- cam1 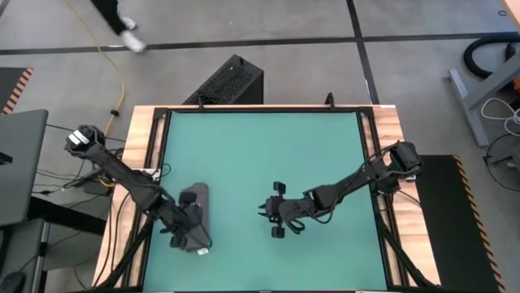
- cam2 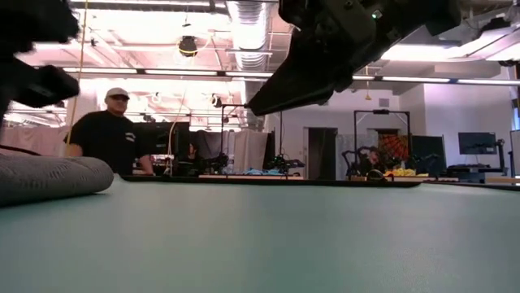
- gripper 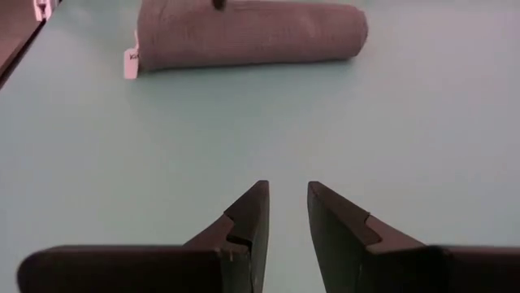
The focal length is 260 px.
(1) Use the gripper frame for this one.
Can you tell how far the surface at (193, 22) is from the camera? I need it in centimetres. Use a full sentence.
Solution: The camera is separated from the surface at (193, 22) by 26.5 cm.
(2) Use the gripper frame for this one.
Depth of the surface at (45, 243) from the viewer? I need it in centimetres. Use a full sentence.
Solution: Relative to the camera, the surface at (45, 243) sits at a depth of 19.3 cm.
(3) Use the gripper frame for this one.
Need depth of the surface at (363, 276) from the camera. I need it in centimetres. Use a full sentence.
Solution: The camera sees the surface at (363, 276) at a depth of 5.9 cm.
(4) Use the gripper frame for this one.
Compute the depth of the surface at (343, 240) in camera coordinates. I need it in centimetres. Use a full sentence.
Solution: The estimated depth of the surface at (343, 240) from the camera is 7.0 cm.
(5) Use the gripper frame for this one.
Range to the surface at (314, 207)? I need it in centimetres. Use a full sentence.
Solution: Looking through the camera, the surface at (314, 207) is about 9.2 cm away.
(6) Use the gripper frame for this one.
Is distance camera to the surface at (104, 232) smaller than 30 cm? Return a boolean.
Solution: true
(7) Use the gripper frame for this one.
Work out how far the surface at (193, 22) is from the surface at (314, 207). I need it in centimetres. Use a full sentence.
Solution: The surface at (314, 207) lies at a distance from the surface at (193, 22) of about 24.3 cm.
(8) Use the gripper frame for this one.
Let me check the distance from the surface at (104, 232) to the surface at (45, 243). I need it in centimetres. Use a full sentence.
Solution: In the real scene, the surface at (104, 232) and the surface at (45, 243) are separated by 3.9 cm, point to point.
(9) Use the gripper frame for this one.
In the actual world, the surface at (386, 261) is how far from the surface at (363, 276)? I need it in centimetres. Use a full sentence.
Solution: From the surface at (386, 261) to the surface at (363, 276) it is 1.1 cm.
